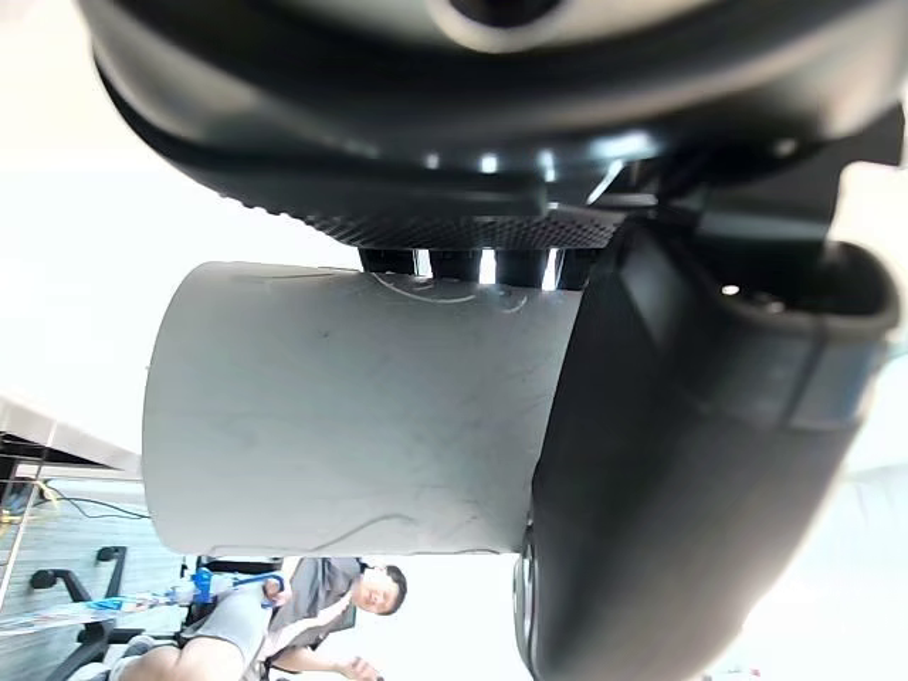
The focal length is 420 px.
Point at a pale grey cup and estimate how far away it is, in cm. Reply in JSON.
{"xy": [356, 412], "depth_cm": 8.1}
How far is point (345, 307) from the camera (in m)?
0.087
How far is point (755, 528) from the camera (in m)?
0.046
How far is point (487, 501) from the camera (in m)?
0.082
